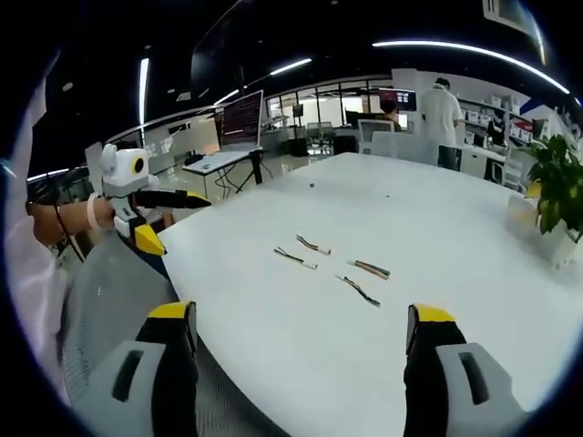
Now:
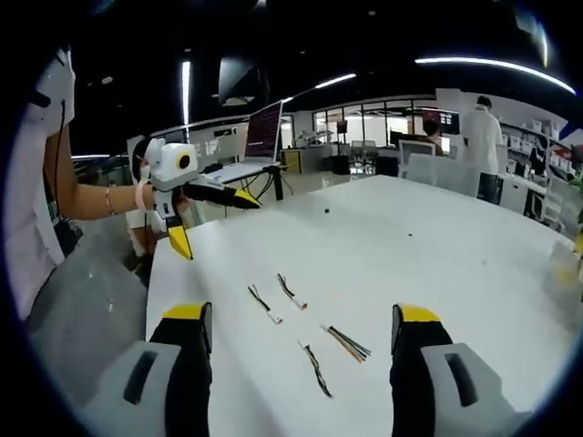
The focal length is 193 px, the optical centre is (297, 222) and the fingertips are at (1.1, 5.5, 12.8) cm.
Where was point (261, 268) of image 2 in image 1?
[277, 233]
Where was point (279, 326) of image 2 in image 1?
[316, 270]
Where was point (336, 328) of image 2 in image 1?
[360, 261]
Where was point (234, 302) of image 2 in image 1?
[265, 263]
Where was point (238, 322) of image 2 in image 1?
[279, 276]
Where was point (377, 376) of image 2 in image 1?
[401, 287]
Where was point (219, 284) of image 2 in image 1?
[244, 252]
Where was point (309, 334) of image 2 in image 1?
[342, 269]
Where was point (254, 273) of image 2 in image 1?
[274, 238]
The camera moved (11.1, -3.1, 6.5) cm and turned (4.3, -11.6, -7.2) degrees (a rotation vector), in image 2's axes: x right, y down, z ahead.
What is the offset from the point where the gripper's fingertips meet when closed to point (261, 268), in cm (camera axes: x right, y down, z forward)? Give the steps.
In image 1: (277, 233)
Lens distortion: small
Corrected for the turn = (277, 233) rotated by (-4.3, 11.6, 7.2) degrees = (314, 247)
Parallax in x = 314 - 261 = 53 px
Pixels from centre = 314 - 297 = 17 px
Depth = (focal length · move right - pixels from centre · move ahead) / parallax = (193 · 11.1 - 17 · 6.5) / 53 = (2142.3 - 110.5) / 53 = 2031.8 / 53 = 38.3 cm
Right of the camera ≈ -7.2 cm
Down from the camera ≈ 9.4 cm
Offset = (right, down, depth) - fingertips = (-7.2, 9.4, 38.3) - (1.1, 5.5, 12.8) = (-8.3, 3.9, 25.5) cm
Is that point where the fingertips would close? no
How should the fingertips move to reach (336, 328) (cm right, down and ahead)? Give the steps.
In image 1: (360, 261)
Lens distortion: large, but it mostly cancels out here
Corrected for the turn = (360, 261) rotated by (-4.3, 11.6, 7.2) degrees = (402, 292)
Parallax in x = 402 - 336 = 66 px
Pixels from centre = 402 - 297 = 105 px
Depth = (focal length · move right - pixels from centre · move ahead) / parallax = (193 · 11.1 - 105 · 6.5) / 66 = (2142.3 - 682.5) / 66 = 1459.8 / 66 = 22.1 cm
Right of the camera ≈ 5.2 cm
Down from the camera ≈ 13.9 cm
Offset = (right, down, depth) - fingertips = (5.2, 13.9, 22.1) - (1.1, 5.5, 12.8) = (4.1, 8.4, 9.3) cm
Is that point where the fingertips would close? no
